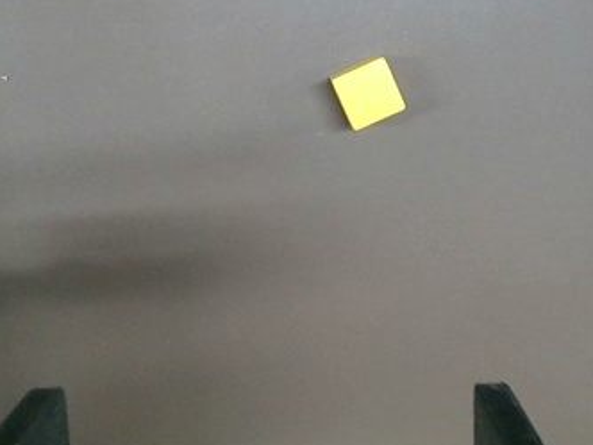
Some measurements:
Query: What's the camera's distance to the block near <367, 88>?
Result: Approx. 24.2 inches.
Query: Does the block near <367, 88> have a width larger than 0.9 inches? Answer yes or no.
Result: Yes.
